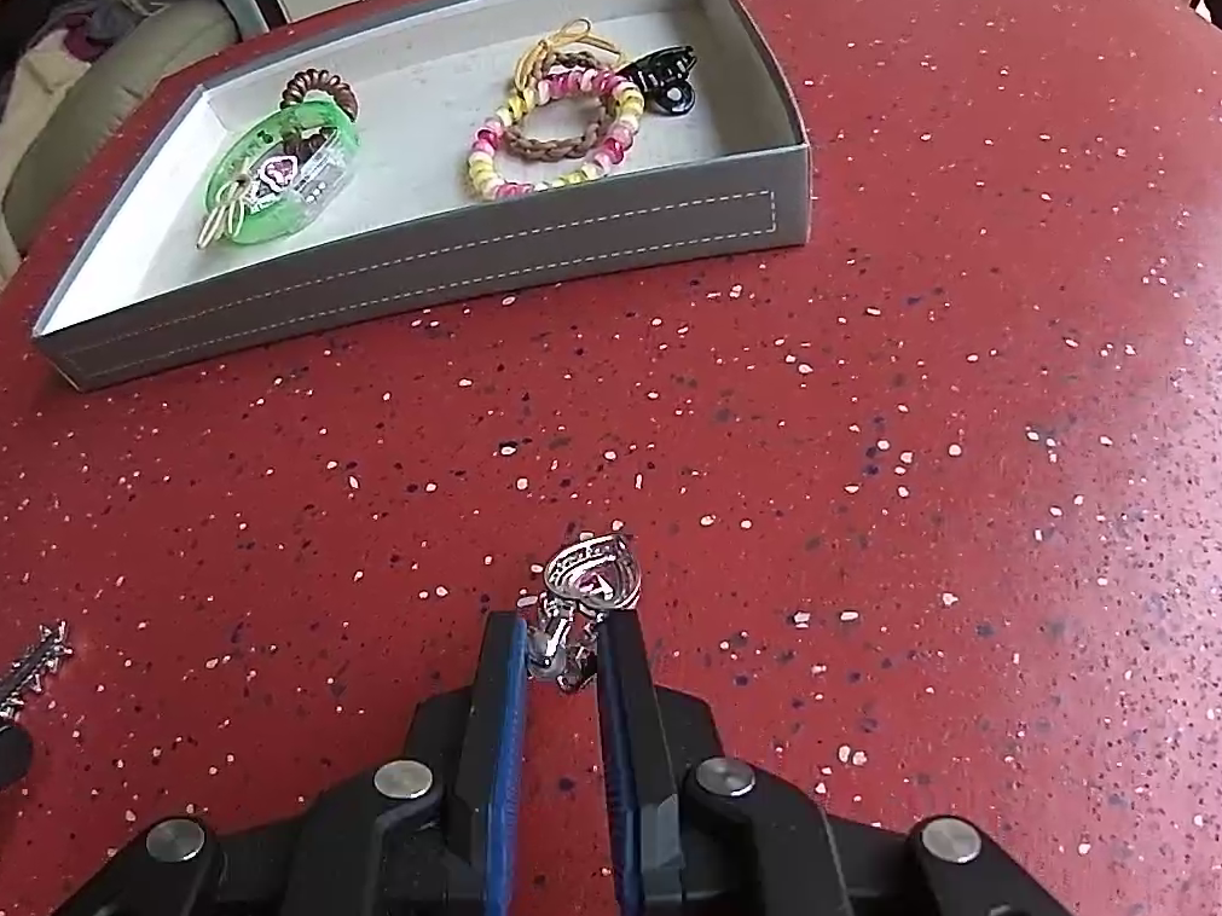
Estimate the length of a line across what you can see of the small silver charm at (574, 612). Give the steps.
True size ≈ 3.1 cm
Opposite edges: (536, 678), (619, 536)
Apparent size = √((619 − 536)² + (678 − 536)²) = 164 px
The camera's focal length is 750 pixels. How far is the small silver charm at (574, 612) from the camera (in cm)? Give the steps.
Depth = focal length × true size ÷ apparent size = 750 × 3.1 ÷ 164 = 14.2 cm
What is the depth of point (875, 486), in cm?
16.4
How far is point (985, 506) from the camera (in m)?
0.15
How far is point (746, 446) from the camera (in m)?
0.18
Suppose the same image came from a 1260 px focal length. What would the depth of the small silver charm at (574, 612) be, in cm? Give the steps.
Depth = focal length × true size ÷ apparent size = 1260 × 3.1 ÷ 164 = 23.8 cm
